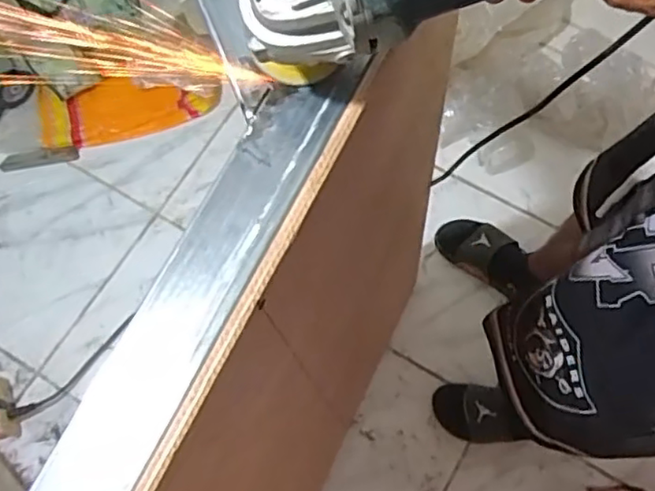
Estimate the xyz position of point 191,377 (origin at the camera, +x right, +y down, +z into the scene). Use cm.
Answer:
(-7.2, 7.1, 33.3)

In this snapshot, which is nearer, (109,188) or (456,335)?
(456,335)

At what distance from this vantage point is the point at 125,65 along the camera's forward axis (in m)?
1.343

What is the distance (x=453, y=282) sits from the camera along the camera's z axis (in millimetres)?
1202

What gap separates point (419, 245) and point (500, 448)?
413mm

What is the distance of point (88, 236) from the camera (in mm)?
1278

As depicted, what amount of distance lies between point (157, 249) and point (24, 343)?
0.990 feet

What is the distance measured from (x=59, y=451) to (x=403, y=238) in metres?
0.958

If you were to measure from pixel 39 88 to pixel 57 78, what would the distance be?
0.137ft

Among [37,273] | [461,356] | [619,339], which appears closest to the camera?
[619,339]

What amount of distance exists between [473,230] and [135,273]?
2.175 feet

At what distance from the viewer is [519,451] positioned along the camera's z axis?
1083 millimetres

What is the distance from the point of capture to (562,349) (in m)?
0.549

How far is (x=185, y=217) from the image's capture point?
1.266m

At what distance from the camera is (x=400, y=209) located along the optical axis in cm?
122.3

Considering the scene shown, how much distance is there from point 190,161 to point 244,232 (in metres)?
0.969

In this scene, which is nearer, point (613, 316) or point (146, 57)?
point (613, 316)

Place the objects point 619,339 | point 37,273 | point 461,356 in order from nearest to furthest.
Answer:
point 619,339
point 461,356
point 37,273

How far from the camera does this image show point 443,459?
1093 mm

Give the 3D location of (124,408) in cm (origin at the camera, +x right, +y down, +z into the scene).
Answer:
(-10.7, 8.7, 33.3)

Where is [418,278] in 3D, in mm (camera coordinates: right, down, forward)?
(181, 66, 1211)

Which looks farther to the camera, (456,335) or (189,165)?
(189,165)

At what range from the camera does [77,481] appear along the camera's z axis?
1.053 ft
